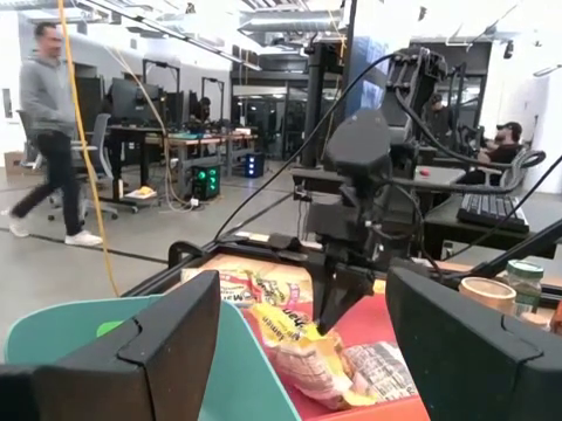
### I need to know: is the surface at column 153, row 363 over 14 centimetres from the camera?
No.

### From where this photo was taken, how far away is the surface at column 116, row 221? A rough figure will do. Write numbers in words.
Three hundred ninety-two centimetres.

### Pick the farther one: the surface at column 334, row 75 or the surface at column 137, row 195.
The surface at column 137, row 195.

### What distance is there between the surface at column 107, row 107 and the surface at column 369, row 208? A rough figure will do. Write numbers in words.
Four hundred forty-five centimetres.

### distance from camera to the surface at column 369, row 208? A rough figure will do. Write numbers in words.
Forty-one centimetres.

### In this image, which is closer: the surface at column 107, row 107 or the surface at column 73, row 233?
The surface at column 73, row 233.

### Straight-line distance, the surface at column 153, row 363 to the surface at column 116, row 221? A rough figure will do. Write numbers in words.
Four hundred twenty-three centimetres.

